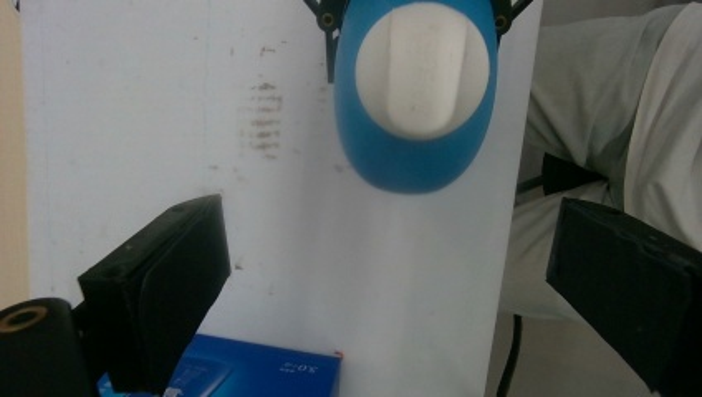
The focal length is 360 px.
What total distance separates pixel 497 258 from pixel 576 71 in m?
0.253

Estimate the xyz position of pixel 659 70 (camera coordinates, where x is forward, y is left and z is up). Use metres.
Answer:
(0.384, -0.335, 0.138)

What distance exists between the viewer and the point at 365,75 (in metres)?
0.086

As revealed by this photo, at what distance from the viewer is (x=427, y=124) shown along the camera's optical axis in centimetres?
7.8

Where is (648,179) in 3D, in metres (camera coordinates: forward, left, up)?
(0.378, -0.317, 0.020)

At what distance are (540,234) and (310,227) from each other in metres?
0.307

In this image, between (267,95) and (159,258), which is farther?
(267,95)

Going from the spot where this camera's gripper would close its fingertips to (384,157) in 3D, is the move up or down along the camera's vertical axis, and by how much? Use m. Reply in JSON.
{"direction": "up", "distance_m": 0.018}

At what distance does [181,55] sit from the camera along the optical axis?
345 millimetres

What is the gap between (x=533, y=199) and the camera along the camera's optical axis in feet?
1.715

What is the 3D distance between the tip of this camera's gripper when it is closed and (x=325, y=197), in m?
0.232

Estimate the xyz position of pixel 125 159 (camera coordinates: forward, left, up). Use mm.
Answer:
(365, 230, 39)

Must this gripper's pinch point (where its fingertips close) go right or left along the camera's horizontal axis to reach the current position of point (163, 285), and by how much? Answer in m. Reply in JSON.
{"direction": "left", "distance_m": 0.046}

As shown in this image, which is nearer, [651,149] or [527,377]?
[651,149]

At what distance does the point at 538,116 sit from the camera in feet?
1.462

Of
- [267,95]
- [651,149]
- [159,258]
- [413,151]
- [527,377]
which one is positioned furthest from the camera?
[527,377]

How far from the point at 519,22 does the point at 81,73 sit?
0.422m

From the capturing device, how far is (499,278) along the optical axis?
33.1 cm

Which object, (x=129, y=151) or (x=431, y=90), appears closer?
(x=431, y=90)

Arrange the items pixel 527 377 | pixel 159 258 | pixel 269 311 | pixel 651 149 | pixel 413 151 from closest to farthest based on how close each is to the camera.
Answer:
pixel 159 258 < pixel 413 151 < pixel 269 311 < pixel 651 149 < pixel 527 377

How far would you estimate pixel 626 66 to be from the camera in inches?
15.60

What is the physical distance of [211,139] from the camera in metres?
0.351

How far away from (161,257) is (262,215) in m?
0.290

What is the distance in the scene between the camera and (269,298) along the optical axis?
36.1 cm

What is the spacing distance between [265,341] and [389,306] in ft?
0.438

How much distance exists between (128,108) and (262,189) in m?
0.161

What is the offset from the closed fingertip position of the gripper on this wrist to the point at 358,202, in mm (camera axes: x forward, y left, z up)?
(226, 2, 2)
